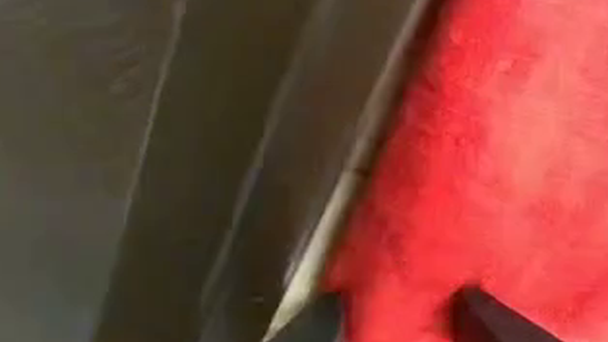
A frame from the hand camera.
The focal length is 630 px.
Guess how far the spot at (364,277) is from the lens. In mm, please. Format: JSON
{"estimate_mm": 99}
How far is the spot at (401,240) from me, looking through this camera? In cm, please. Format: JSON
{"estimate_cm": 9.7}
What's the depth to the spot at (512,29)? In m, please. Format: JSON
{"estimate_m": 0.086}
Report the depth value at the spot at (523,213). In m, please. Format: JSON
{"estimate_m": 0.098}
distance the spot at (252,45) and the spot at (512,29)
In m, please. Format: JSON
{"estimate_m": 0.035}
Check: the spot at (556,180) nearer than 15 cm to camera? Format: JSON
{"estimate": true}
